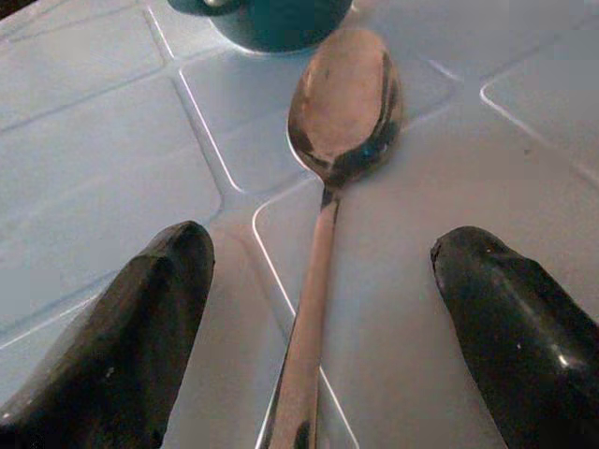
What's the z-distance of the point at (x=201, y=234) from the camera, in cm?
The point at (x=201, y=234) appears at a camera distance of 9.5 cm.

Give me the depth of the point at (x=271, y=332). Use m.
Seen from the camera, the point at (x=271, y=332) lies at a depth of 0.095 m.

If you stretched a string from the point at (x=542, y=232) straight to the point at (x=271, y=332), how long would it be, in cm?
The vector from the point at (x=542, y=232) to the point at (x=271, y=332) has a length of 8.3 cm.

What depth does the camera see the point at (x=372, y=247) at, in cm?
The camera is separated from the point at (x=372, y=247) by 10.9 cm.

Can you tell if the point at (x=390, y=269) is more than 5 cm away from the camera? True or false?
true

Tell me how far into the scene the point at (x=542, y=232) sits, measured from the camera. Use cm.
From the lens, the point at (x=542, y=232) is about 10.7 cm away.

